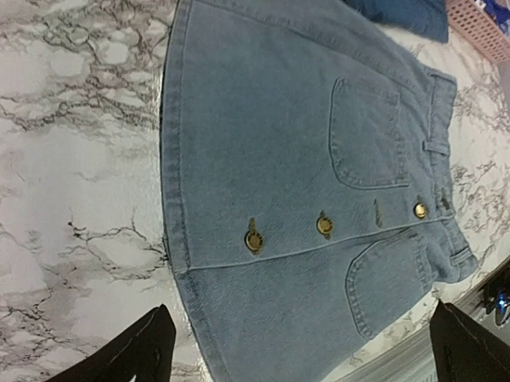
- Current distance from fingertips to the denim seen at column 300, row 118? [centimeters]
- About 23.9 cm
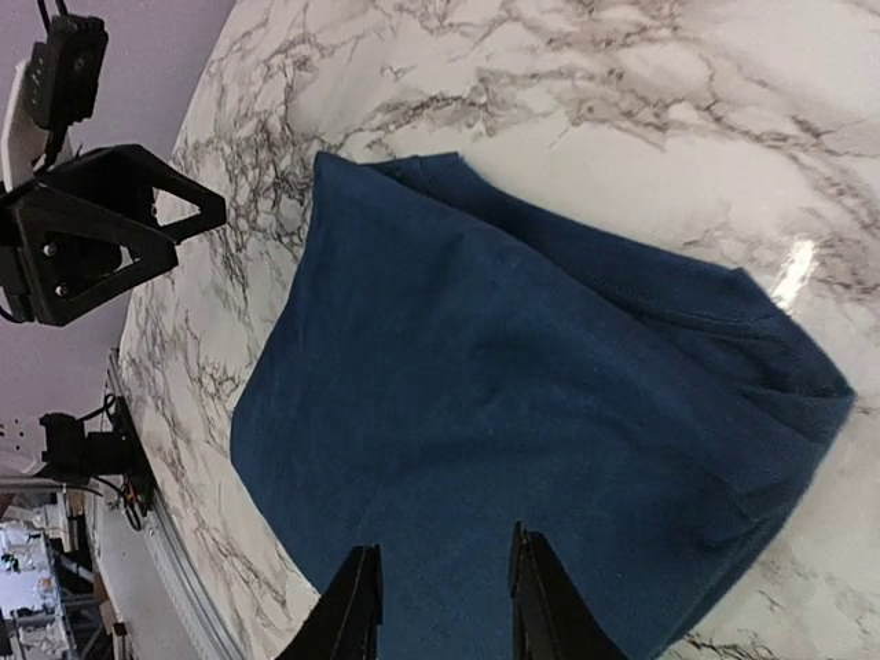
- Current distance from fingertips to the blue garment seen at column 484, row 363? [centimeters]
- About 11.5 cm
